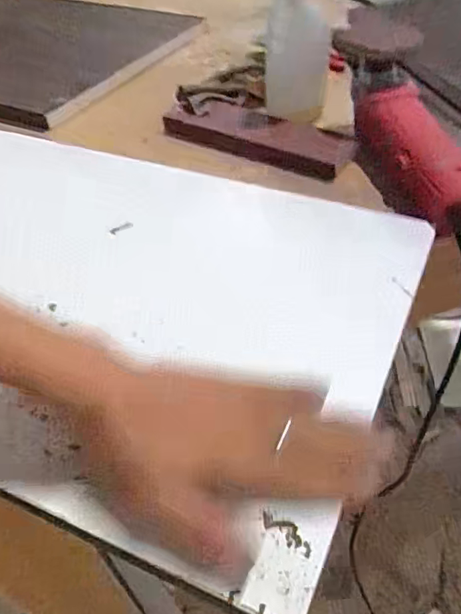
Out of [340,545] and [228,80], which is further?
[340,545]

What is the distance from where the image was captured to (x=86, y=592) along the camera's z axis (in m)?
0.978

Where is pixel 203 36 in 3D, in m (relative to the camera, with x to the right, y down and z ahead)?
(-0.045, -0.455, 0.856)

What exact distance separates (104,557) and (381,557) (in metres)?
0.554

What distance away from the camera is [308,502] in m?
0.276

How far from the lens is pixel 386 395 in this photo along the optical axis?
1.154 metres

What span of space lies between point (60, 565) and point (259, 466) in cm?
92.7

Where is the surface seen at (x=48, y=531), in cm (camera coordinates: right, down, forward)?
(-38.0, 47.0, 105.4)

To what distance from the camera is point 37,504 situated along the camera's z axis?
29.1cm

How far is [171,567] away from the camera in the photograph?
262 mm

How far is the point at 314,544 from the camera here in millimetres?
265

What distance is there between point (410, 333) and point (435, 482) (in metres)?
0.445

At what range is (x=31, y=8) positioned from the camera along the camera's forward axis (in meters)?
0.995

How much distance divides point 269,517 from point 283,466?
0.028m

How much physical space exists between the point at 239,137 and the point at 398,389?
823 millimetres

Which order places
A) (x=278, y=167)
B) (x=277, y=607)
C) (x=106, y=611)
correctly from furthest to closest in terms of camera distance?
1. (x=106, y=611)
2. (x=278, y=167)
3. (x=277, y=607)

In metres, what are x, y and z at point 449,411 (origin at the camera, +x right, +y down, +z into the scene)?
(0.539, 0.258, 1.207)

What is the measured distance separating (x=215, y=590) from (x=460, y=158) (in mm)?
401

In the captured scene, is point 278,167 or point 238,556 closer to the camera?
point 238,556

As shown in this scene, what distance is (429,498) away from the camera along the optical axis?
3.338 feet

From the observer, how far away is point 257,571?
0.845 feet

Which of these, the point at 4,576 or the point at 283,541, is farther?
the point at 4,576

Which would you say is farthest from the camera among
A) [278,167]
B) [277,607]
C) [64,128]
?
[64,128]
